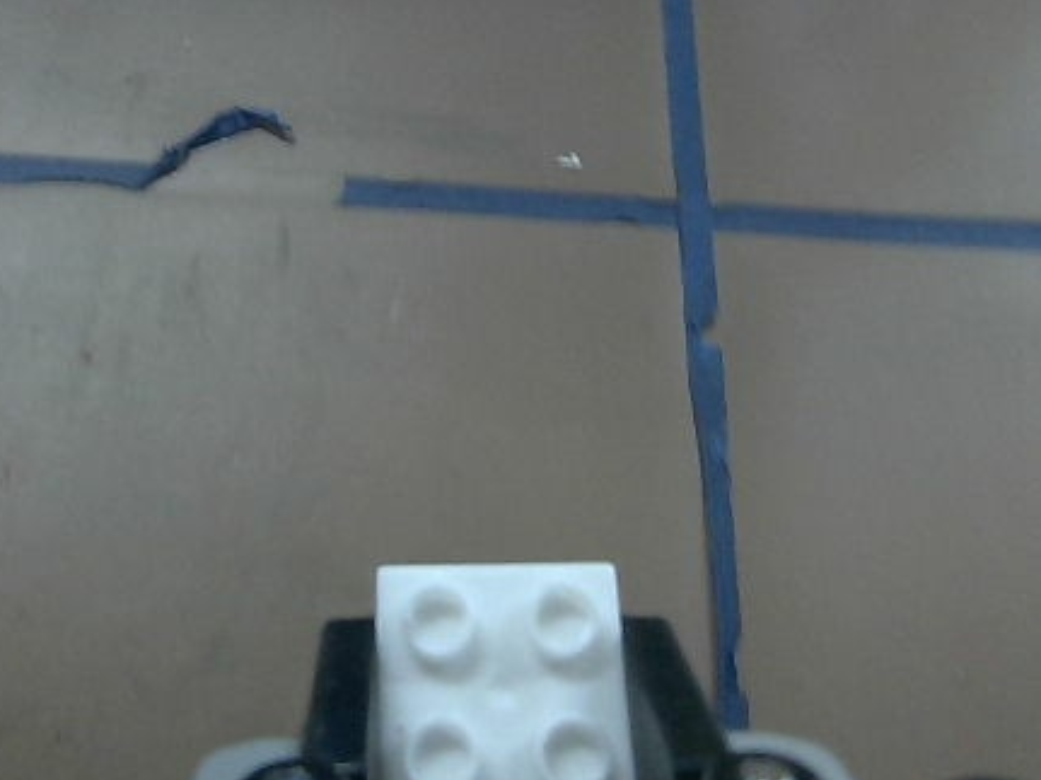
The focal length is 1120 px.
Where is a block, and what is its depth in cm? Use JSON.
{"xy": [496, 701], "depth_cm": 14.1}
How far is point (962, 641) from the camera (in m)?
0.279
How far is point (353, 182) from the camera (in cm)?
33.5
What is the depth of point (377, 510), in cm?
29.1
